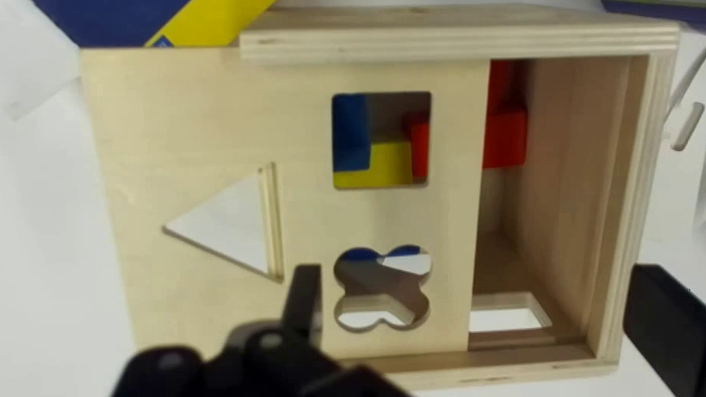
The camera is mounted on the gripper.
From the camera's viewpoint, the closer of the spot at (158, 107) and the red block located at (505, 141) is the spot at (158, 107).
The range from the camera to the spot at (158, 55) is 0.184 m.
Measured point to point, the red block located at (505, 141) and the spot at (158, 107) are 0.180 m apart.
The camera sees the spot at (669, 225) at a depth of 0.367 m.
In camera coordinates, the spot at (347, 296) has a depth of 0.231 m.
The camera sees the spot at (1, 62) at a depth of 0.262 m.
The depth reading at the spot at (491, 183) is 0.332 m.
